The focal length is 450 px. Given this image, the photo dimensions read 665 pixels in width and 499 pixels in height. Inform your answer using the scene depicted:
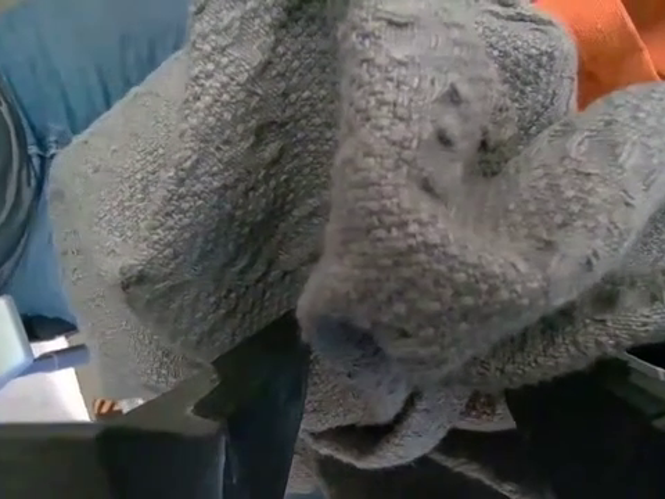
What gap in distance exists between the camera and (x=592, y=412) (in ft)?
0.235

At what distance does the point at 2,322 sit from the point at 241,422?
2.385 feet

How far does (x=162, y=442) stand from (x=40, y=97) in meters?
0.900

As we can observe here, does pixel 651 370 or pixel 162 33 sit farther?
pixel 162 33

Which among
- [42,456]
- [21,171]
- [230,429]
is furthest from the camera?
[21,171]

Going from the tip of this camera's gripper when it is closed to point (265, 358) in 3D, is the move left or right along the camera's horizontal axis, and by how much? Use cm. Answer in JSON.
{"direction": "left", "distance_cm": 3.2}

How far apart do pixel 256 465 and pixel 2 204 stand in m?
0.824

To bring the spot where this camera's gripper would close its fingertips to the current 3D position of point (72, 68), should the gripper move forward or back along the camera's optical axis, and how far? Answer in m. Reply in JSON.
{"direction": "forward", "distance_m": 0.674}

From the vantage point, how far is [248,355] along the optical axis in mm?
81

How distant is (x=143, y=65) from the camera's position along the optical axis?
2.723ft

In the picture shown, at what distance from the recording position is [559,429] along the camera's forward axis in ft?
0.265

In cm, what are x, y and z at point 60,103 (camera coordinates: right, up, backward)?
(-45.1, 24.3, -78.5)

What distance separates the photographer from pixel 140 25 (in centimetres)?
79.9

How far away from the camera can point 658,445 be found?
0.187 feet

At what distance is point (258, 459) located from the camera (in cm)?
8.0

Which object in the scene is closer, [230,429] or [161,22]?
[230,429]

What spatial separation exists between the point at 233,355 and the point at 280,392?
0.52 inches

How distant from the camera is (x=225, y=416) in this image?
0.215 feet

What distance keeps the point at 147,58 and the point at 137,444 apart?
91.1 cm

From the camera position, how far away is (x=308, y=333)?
0.082 m

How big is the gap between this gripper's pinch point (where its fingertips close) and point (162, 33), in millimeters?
877

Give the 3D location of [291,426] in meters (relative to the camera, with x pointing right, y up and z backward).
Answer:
(-0.008, -0.037, -0.095)

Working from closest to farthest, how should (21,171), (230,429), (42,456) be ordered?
1. (42,456)
2. (230,429)
3. (21,171)

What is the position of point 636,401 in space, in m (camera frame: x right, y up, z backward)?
(0.045, -0.022, -0.062)

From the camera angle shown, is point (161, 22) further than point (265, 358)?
Yes

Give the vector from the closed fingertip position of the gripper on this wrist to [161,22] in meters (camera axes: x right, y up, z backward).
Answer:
(-0.316, 0.414, -0.703)
